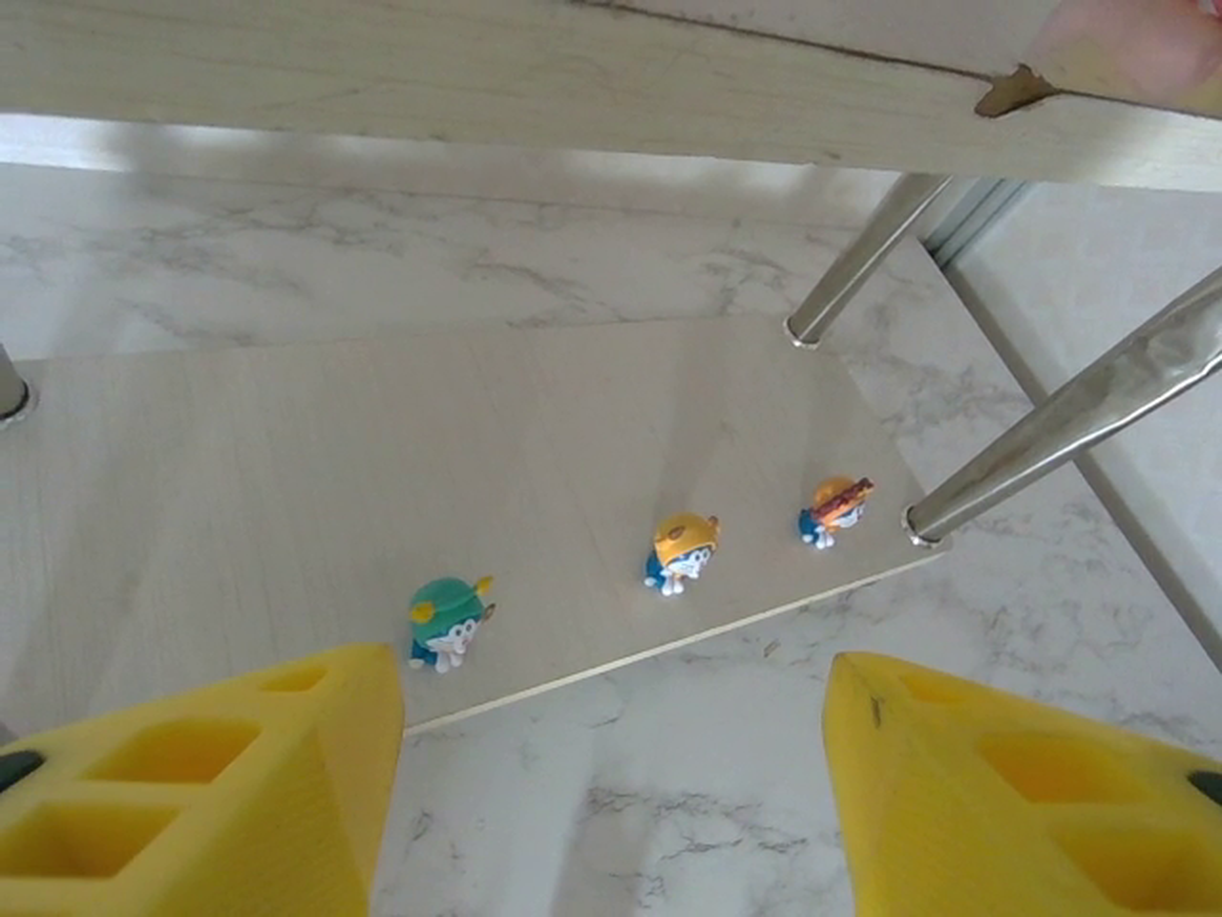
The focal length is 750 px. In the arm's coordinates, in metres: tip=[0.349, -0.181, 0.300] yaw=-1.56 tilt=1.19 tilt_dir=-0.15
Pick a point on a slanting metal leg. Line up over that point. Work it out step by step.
Slanting metal leg: pixel (1089, 411)
Where the gripper would land: (362, 909)
Offset right in the image ~ 0.285 m
Offset up in the image ~ 0.207 m
Image right, in the arm's axes = (cos(yaw), sin(yaw)) = (cos(-1.56), sin(-1.56)) = (0.011, -1.000)
Image up, in the arm's axes = (-sin(yaw), cos(yaw)) = (1.000, 0.011)
Move = offset right * image right + offset up * image up = 0.285 * (0.011, -1.000) + 0.207 * (1.000, 0.011) = (0.210, -0.283) m
New position = tip + move = (0.349, -0.181) + (0.210, -0.283) = (0.559, -0.464) m
Length of the move = sqrt(0.210**2 + (-0.283)**2) = 0.352 m
Already lined up (within 0.02 m)? 0.352 >= 0.02, so no
